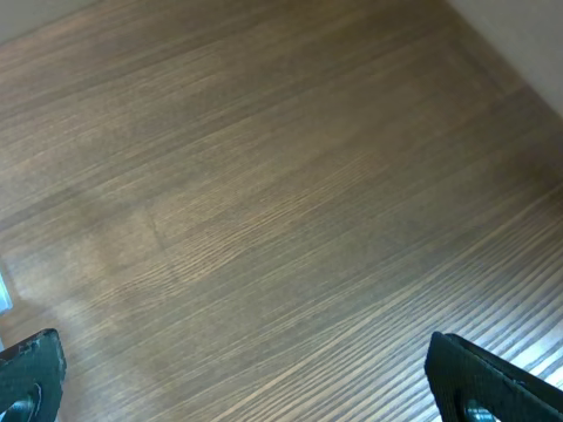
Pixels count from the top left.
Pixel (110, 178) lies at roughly 397mm from the camera.
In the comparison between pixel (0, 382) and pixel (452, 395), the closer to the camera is pixel (0, 382).
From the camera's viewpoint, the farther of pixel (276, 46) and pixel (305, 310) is pixel (276, 46).
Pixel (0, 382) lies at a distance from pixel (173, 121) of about 391mm.
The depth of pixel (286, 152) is 428mm.
